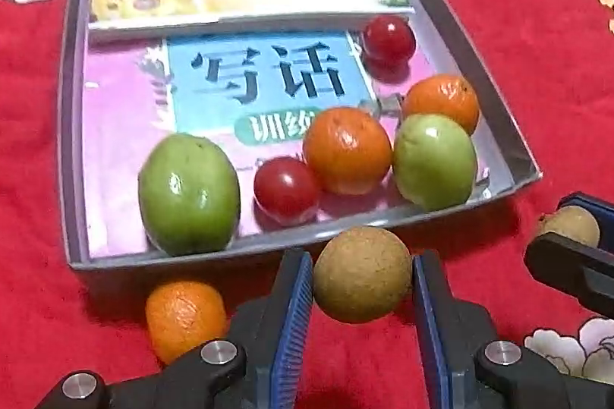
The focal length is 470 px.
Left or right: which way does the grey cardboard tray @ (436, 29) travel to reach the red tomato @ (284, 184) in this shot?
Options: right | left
left

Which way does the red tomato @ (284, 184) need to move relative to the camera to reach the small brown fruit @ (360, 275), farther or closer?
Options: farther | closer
closer

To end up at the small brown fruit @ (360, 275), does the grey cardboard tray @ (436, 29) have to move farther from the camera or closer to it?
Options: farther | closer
closer

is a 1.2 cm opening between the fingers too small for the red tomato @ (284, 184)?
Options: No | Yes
Yes

